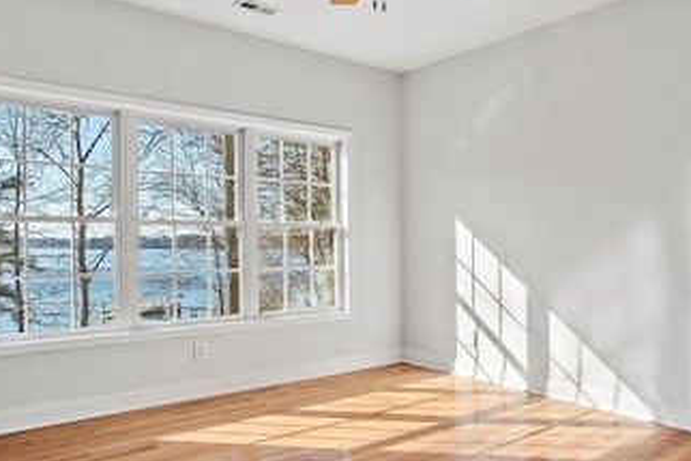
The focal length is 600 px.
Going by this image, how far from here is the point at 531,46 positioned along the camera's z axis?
4545mm

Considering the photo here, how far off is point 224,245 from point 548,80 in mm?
2819

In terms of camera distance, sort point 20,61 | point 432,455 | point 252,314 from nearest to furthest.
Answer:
point 432,455 < point 20,61 < point 252,314

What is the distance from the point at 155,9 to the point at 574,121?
308cm

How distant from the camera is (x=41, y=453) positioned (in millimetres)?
3395

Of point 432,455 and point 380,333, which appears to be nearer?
point 432,455

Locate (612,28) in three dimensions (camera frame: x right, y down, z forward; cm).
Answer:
(183, -137, 399)

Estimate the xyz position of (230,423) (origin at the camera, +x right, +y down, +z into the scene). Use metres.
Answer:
(-0.73, 1.26, 3.88)

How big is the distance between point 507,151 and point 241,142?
84.7 inches

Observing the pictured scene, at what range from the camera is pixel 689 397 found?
3.51 metres

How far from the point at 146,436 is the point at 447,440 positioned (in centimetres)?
181

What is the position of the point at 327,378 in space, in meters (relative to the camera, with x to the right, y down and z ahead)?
(-0.14, 1.27, 5.08)

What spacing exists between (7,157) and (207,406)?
2097mm

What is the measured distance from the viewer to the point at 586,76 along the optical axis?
415 centimetres

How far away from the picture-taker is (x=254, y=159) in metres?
4.95

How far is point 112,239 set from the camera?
14.1ft

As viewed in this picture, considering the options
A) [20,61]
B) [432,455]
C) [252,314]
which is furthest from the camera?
[252,314]

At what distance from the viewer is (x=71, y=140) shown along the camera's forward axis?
4205 mm

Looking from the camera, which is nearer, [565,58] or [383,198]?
[565,58]

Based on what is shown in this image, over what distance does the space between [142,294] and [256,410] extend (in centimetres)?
117

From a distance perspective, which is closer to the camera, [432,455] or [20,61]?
[432,455]

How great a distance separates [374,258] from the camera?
558 centimetres

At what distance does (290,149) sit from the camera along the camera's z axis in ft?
17.3
